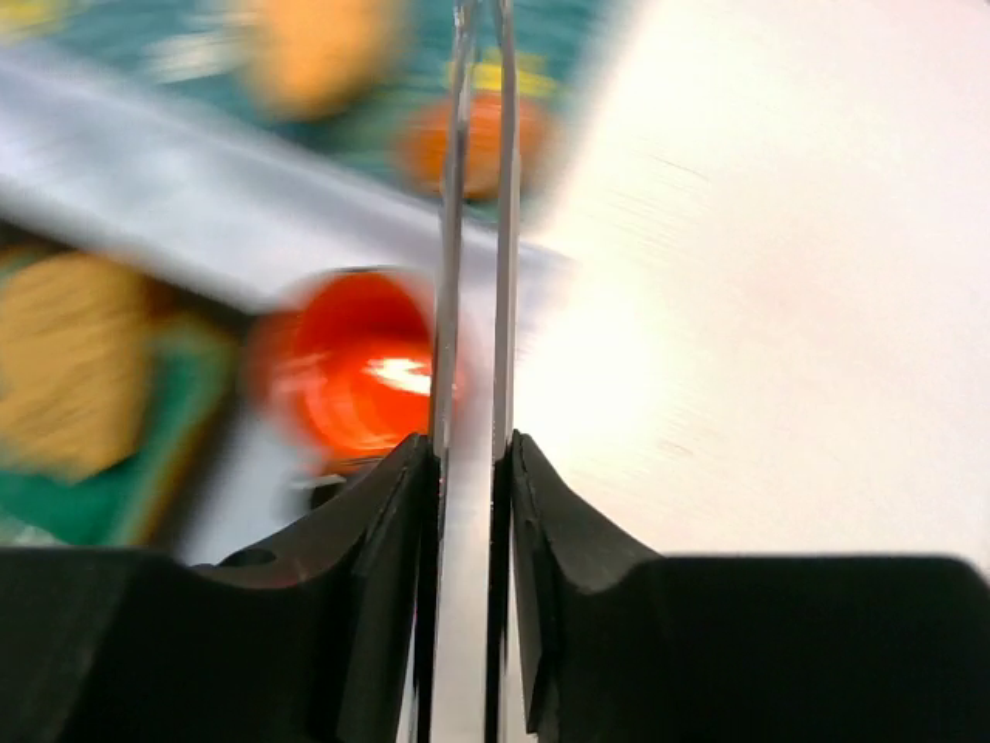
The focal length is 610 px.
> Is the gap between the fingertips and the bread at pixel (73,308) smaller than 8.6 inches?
Nope.
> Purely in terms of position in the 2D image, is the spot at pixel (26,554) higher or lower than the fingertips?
Lower.
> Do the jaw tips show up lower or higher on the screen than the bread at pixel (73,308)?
Lower.
